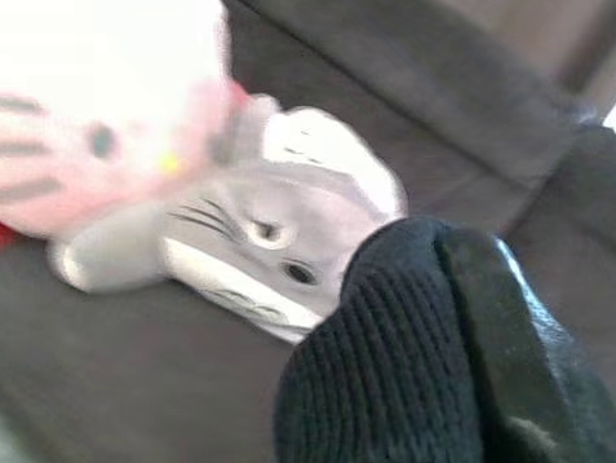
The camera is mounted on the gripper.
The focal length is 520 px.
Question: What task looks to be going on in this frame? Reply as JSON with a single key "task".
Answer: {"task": "reaching toward plush toys on a dark fabric surface, possibly to pick one up"}

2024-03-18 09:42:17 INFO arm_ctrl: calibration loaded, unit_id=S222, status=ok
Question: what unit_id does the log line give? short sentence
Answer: The unit_id in the log line is S222.

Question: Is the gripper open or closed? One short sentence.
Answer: I can't tell for sure, since only part of the gripper shows at the lower right.

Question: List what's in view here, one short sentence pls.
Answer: A Hello Kitty plush, a grey and white plush with a face, a dark grey fabric surface, and a dark ribbed gripper part at the lower right.

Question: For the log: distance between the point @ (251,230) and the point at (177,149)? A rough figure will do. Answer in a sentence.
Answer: That's roughly 7 in.

